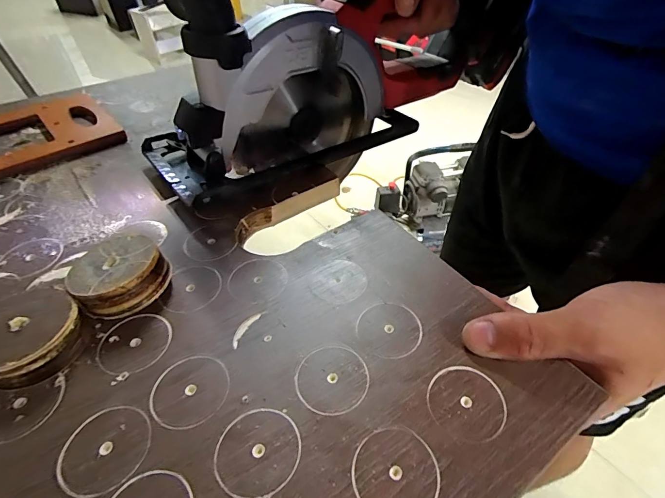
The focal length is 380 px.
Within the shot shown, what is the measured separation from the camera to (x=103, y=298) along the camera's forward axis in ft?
0.64

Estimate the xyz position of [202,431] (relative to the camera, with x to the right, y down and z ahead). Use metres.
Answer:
(-0.056, 0.079, 0.166)

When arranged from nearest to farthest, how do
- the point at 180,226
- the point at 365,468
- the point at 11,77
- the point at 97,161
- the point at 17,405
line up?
the point at 365,468, the point at 17,405, the point at 180,226, the point at 97,161, the point at 11,77

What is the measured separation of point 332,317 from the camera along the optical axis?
8.14 inches

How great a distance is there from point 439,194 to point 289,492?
43.59 inches

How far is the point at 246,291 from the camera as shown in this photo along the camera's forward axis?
0.22m

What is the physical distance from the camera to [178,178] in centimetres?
28.7

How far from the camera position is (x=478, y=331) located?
185 mm

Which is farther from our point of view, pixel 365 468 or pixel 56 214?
pixel 56 214

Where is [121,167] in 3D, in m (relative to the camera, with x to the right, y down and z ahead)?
(-0.174, -0.068, 0.323)

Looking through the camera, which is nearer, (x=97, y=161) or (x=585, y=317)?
(x=585, y=317)

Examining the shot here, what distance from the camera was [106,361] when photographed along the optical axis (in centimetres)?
19.1

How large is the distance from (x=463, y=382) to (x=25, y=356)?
197 millimetres

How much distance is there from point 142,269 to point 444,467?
172mm

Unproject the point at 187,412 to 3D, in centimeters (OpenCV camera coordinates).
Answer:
(-6.4, 7.3, 17.2)

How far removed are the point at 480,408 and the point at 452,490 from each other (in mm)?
37

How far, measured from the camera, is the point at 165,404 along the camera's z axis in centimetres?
17.5

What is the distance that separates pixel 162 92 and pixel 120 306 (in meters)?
0.33

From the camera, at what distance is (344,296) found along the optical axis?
21.7 cm

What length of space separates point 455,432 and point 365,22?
287mm

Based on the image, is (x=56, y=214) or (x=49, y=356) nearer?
(x=49, y=356)

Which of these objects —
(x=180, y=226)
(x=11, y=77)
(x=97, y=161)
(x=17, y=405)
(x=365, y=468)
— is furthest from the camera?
(x=11, y=77)

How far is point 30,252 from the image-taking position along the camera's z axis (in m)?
0.25
